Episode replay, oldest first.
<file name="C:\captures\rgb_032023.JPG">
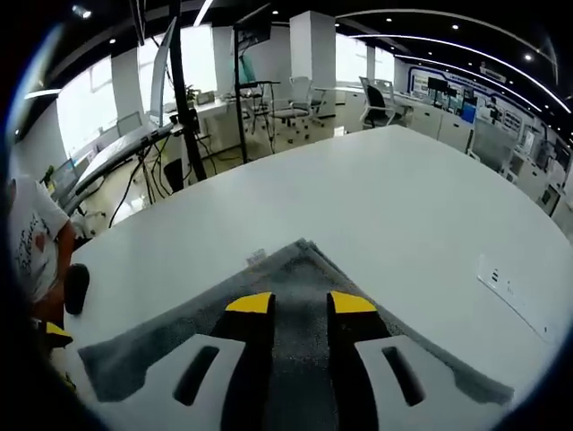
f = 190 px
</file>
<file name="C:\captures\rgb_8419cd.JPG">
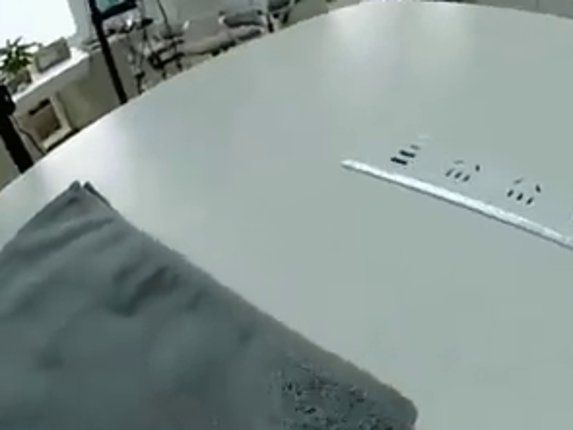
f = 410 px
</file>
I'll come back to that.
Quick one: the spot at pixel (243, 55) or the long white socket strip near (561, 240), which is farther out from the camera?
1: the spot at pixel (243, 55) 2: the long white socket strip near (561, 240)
1
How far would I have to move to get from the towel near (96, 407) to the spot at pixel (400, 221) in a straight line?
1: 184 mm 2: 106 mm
1
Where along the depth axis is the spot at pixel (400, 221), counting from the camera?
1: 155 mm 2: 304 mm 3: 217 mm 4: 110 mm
3
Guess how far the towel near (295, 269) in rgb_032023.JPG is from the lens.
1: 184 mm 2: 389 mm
1
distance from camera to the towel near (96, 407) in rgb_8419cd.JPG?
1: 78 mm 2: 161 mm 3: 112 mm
2
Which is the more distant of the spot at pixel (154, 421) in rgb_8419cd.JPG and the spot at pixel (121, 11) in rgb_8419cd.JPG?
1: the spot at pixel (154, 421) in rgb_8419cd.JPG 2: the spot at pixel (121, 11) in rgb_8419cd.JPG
2
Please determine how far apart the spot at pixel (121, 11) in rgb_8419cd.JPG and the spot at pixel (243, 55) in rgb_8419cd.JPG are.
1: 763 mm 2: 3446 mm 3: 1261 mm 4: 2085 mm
3
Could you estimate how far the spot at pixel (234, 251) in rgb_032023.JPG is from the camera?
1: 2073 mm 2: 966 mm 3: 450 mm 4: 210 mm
4
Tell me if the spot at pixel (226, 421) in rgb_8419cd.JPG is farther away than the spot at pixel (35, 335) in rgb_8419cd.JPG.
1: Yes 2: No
2
